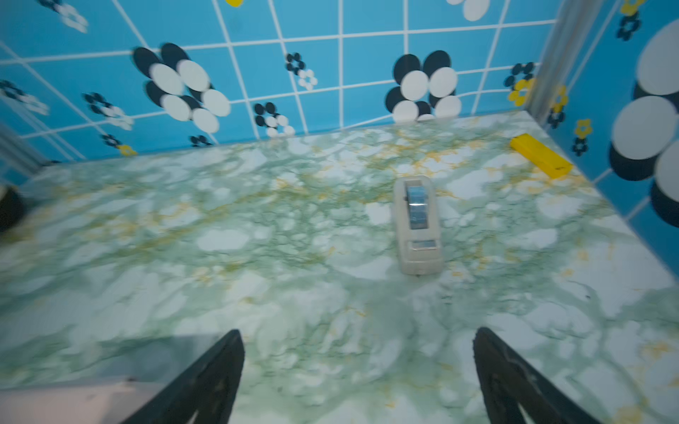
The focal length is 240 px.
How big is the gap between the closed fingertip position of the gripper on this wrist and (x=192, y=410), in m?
0.054

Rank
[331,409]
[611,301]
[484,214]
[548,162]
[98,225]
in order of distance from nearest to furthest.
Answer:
[331,409] < [611,301] < [484,214] < [548,162] < [98,225]

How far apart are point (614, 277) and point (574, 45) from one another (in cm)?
38.4

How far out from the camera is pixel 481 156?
1.345ft

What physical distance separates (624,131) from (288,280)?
1.706ft

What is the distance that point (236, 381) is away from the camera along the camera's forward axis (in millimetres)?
90

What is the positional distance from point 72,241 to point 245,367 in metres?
0.402

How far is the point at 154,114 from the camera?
0.521 m

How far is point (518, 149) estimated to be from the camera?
40.4 centimetres

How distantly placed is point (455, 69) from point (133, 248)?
2.099 feet

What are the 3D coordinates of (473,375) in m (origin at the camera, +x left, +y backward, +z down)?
(-0.112, -0.222, 0.147)

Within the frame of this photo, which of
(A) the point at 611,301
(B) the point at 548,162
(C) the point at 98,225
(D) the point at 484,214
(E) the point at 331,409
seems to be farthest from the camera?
(C) the point at 98,225

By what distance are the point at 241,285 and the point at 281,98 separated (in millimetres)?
369

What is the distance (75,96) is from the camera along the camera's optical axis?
49.0cm

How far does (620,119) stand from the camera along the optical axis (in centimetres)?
35.1

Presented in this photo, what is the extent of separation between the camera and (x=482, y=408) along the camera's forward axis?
206mm

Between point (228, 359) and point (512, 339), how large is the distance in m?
0.263

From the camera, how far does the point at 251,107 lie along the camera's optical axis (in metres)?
0.516

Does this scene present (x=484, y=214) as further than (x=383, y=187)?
No

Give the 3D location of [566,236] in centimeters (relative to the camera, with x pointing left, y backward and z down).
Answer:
(-26.9, -29.9, 3.4)

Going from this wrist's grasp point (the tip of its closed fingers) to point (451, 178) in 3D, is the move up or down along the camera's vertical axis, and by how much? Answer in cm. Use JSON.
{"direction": "up", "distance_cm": 9.5}

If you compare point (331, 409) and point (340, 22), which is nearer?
point (331, 409)

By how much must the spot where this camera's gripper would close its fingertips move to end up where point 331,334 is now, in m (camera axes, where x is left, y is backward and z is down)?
(0.024, -0.163, 0.078)

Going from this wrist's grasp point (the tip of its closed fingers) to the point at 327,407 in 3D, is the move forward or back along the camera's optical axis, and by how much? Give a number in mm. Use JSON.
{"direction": "forward", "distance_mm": 124}

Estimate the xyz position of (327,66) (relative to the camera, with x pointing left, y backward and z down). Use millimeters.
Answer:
(50, -465, -258)

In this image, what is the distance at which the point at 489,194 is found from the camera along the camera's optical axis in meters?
0.354

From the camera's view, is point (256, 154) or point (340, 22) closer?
point (340, 22)
